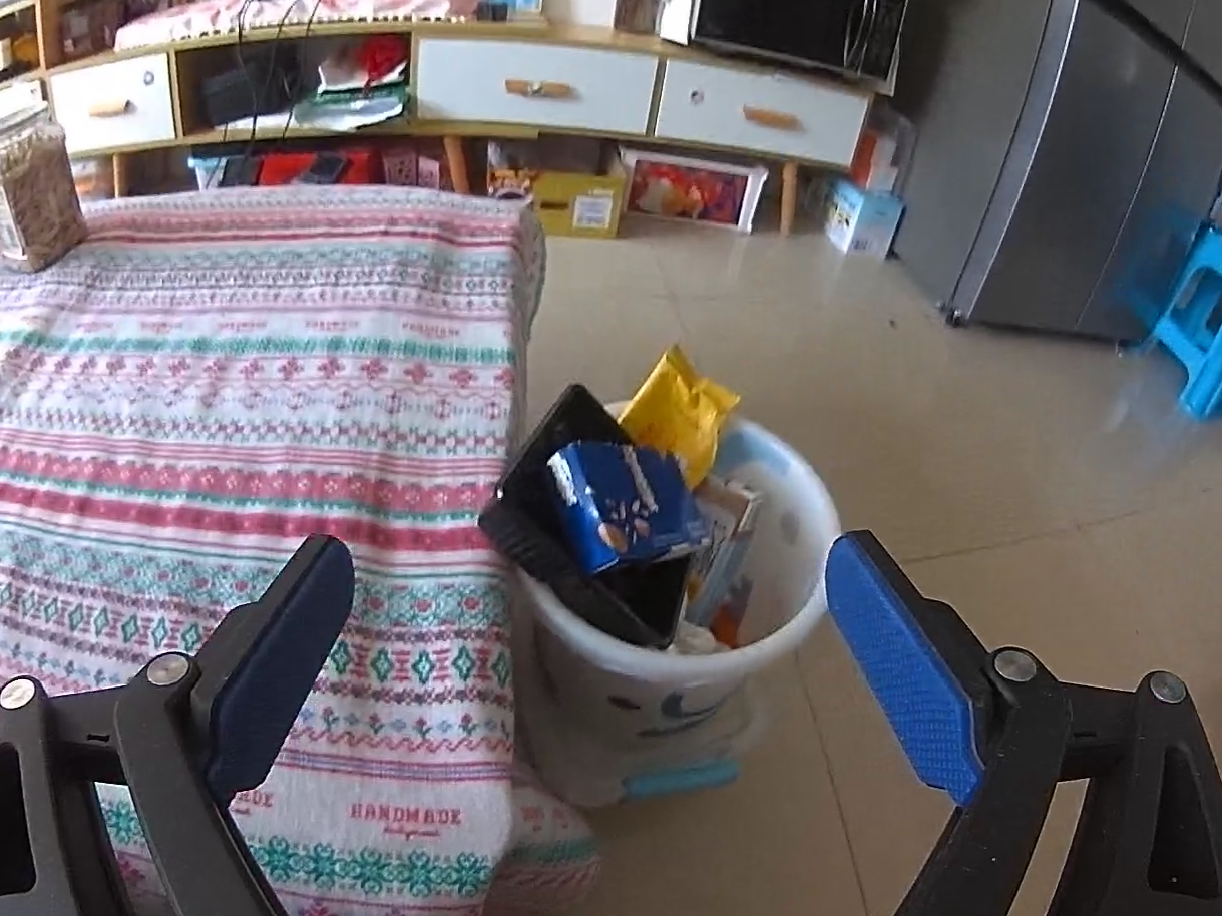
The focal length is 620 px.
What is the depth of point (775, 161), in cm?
132.8
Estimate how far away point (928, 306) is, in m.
1.233
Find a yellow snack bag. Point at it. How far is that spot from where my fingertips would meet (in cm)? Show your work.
Where the fingertips would meet: pixel (596, 538), depth: about 12.9 cm
Yellow snack bag: pixel (679, 412), depth: about 37.7 cm
Forward = object depth - fingertip depth = 37.7 - 12.9 = 24.8 cm
Right of the fingertips: about 5.3 cm
Down from the fingertips: about -1.0 cm
Total distance = sqrt(forward^2 + right^2 + down^2) = sqrt(24.8^2 + 5.3^2 + (-1.0)^2) = 25.4 cm
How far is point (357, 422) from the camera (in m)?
0.329
